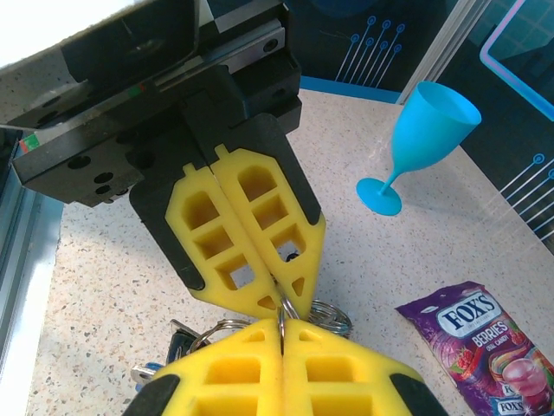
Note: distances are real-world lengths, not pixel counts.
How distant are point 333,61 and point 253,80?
2.177ft

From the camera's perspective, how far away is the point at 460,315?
14.57 inches

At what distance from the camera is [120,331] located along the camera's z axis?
279 millimetres

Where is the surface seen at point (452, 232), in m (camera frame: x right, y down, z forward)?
(0.262, 0.032, 0.508)

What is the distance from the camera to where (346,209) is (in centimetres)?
47.0

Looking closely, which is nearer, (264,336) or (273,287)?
(264,336)

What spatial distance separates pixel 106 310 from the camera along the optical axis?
0.941 feet

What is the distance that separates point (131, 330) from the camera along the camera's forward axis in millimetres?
282

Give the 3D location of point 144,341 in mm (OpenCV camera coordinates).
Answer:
(-112, 108, 280)

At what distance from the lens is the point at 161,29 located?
69mm

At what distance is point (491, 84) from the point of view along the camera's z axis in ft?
2.180

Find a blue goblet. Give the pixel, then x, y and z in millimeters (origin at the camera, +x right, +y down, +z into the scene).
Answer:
[426,139], at (170, -82, 388)

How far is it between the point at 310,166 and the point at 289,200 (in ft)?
1.329

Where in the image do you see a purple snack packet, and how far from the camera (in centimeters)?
(485,342), 35.3 centimeters

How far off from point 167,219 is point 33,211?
0.315 metres

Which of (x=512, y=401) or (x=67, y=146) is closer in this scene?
(x=67, y=146)

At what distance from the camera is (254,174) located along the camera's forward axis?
0.112 metres

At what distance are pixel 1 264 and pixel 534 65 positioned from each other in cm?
81.6

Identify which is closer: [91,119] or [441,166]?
[91,119]
